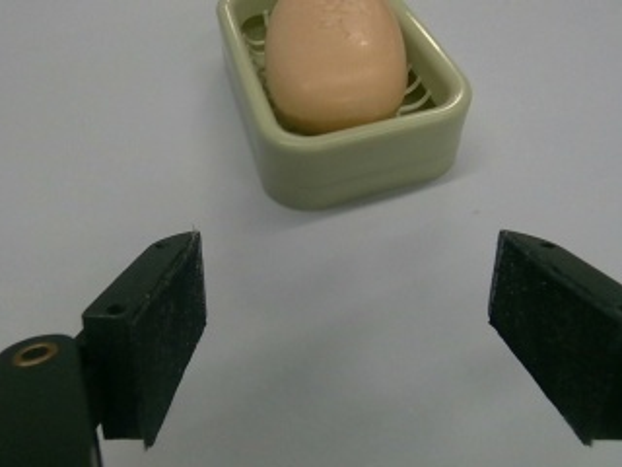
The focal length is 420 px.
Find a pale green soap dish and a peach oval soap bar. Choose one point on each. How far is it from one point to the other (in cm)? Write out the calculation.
Pale green soap dish: at (321, 170), depth ≈ 15.6 cm
Peach oval soap bar: at (335, 53), depth ≈ 15.9 cm
Difference across the image ≈ 4.5 cm
Depth difference = 15.9 − 15.6 = 0.3 cm
Total distance = √(difference across the image² + depth difference²) = √(4.5² + 0.3²) = 4.5 cm
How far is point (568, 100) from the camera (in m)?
0.200
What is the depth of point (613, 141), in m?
0.184
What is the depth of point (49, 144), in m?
0.198
